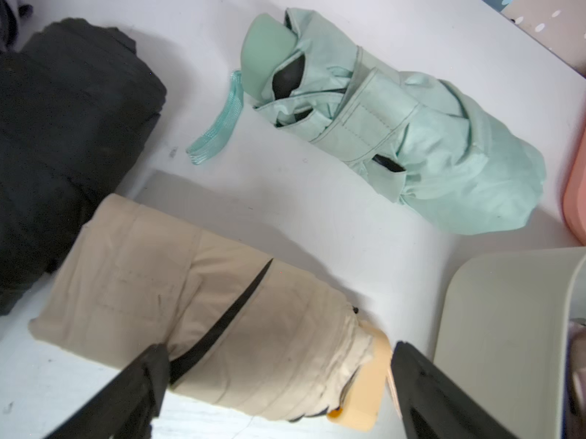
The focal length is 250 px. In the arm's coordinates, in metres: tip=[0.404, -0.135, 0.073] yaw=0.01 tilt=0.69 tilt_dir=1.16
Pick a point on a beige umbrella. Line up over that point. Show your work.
Beige umbrella: pixel (218, 315)
Going straight down, the gripper lands at: (267, 337)
Gap right in the image ≈ -0.022 m
Gap up in the image ≈ 0.011 m
Image right, in the arm's axes = (cos(yaw), sin(yaw)) = (cos(0.01), sin(0.01)) = (1.000, 0.010)
Image up, in the arm's axes = (-sin(yaw), cos(yaw)) = (-0.010, 1.000)
Move = gap right × image right + gap up × image up = -0.022 × (1.000, 0.010) + 0.011 × (-0.010, 1.000) = (-0.022, 0.011) m
Goal = tip + move = (0.404, -0.135) + (-0.022, 0.011) = (0.382, -0.124) m
Distance to move = √((-0.022)² + 0.011²) = 0.025 m
Lined up to begin with (within 0.02 m)? 0.025 ≥ 0.02, so no
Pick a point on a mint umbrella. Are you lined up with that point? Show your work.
Mint umbrella: pixel (408, 140)
Going straight down, the gripper lands at: (267, 337)
Gap right in the image ≈ 0.072 m
Gap up in the image ≈ 0.091 m
Image right, in the arm's axes = (cos(yaw), sin(yaw)) = (cos(0.01), sin(0.01)) = (1.000, 0.010)
Image up, in the arm's axes = (-sin(yaw), cos(yaw)) = (-0.010, 1.000)
Move = gap right × image right + gap up × image up = 0.072 × (1.000, 0.010) + 0.091 × (-0.010, 1.000) = (0.071, 0.092) m
Goal = tip + move = (0.404, -0.135) + (0.071, 0.092) = (0.475, -0.043) m
Distance to move = √(0.071² + 0.092²) = 0.116 m
Lined up (within 0.02 m)? 0.116 ≥ 0.02, so no
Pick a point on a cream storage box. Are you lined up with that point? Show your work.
Cream storage box: pixel (504, 323)
Going straight down, the gripper lands at: (267, 337)
Gap right in the image ≈ 0.140 m
Gap up in the image ≈ -0.002 m
Image right, in the arm's axes = (cos(yaw), sin(yaw)) = (cos(0.01), sin(0.01)) = (1.000, 0.010)
Image up, in the arm's axes = (-sin(yaw), cos(yaw)) = (-0.010, 1.000)
Move = gap right × image right + gap up × image up = 0.140 × (1.000, 0.010) + (-0.002) × (-0.010, 1.000) = (0.140, -0.001) m
Goal = tip + move = (0.404, -0.135) + (0.140, -0.001) = (0.544, -0.136) m
Distance to move = √(0.140² + (-0.001)²) = 0.140 m
Lined up (within 0.02 m)? 0.140 ≥ 0.02, so no
